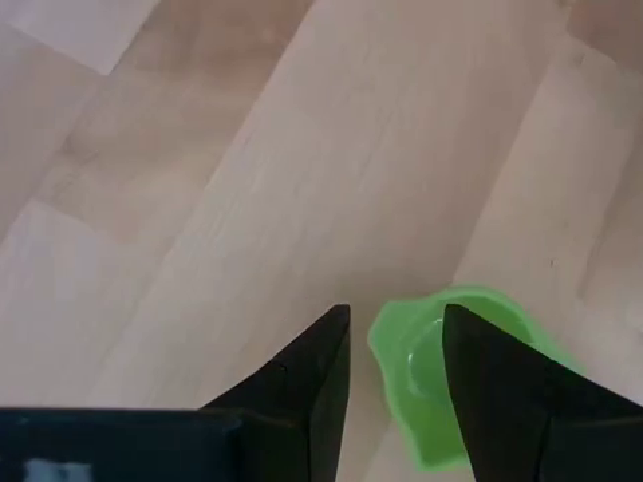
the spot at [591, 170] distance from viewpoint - 7 inches.
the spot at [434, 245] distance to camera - 6 inches.
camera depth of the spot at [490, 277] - 6 inches.
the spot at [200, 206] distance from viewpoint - 6 inches.
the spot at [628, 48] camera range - 7 inches.
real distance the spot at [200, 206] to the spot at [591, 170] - 6 inches.
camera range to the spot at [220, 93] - 6 inches.
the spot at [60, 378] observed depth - 6 inches.
